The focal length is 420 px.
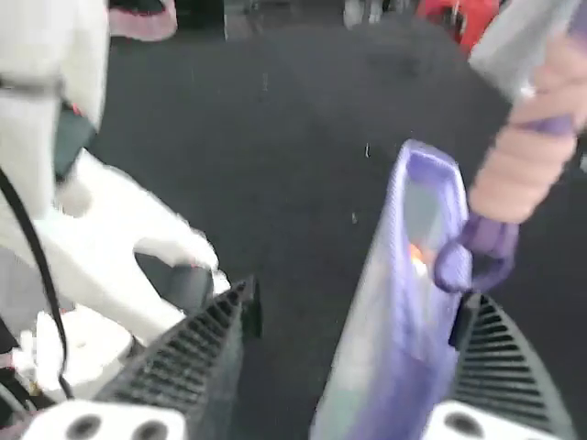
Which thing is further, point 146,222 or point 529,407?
point 146,222

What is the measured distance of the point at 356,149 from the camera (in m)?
0.48

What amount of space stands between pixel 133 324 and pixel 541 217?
423mm

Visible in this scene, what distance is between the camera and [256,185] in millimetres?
441

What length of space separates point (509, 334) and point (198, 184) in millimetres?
373

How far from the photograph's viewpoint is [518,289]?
0.39m

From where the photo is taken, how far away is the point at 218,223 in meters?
0.41

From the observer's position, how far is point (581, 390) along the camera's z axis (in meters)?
0.34

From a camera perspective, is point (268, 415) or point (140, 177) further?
point (140, 177)

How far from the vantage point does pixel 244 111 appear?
0.51m

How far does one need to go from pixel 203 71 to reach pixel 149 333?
0.43 metres

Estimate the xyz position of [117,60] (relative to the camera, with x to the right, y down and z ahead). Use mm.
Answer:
(-226, -206, 551)

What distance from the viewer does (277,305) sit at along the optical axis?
14.26 inches

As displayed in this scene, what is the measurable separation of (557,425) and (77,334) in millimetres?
304

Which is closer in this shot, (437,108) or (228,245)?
(228,245)

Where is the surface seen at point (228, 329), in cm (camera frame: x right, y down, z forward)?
(-1.5, 2.8, 10.4)

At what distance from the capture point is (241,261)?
0.39m

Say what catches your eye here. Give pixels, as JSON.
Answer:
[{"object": "pouch", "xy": [394, 302]}]
